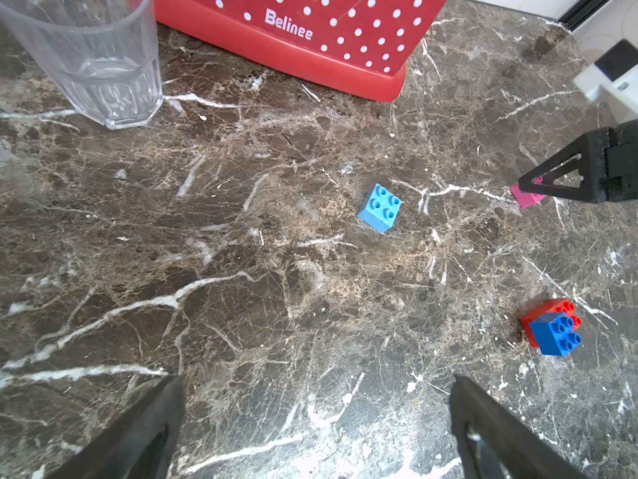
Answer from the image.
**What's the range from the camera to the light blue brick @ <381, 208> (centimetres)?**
26.3 centimetres

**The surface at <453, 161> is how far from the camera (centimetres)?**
34.2 centimetres

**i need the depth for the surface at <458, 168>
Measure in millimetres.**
342 millimetres

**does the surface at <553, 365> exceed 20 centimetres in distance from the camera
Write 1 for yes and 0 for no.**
1

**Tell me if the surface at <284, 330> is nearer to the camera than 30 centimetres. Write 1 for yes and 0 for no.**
1

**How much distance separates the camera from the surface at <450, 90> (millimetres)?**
378 millimetres

